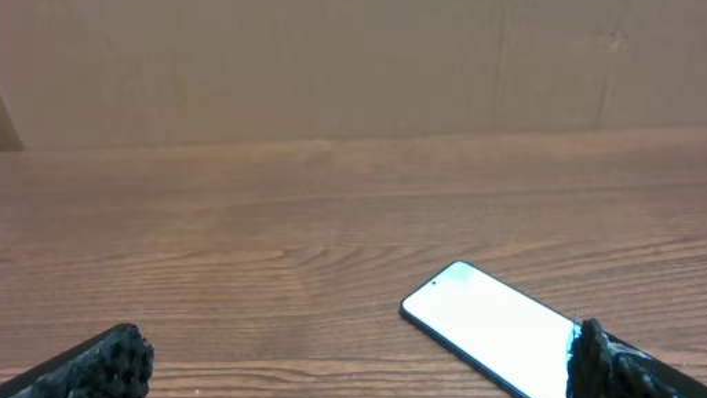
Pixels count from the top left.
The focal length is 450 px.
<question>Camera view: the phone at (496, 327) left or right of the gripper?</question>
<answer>right</answer>
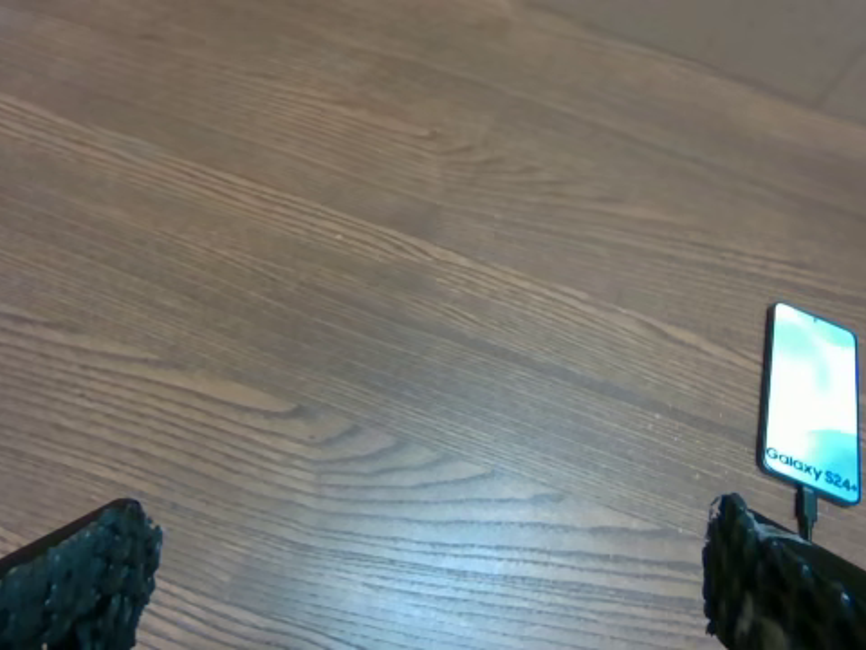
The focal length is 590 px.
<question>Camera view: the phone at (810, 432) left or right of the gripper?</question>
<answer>right</answer>
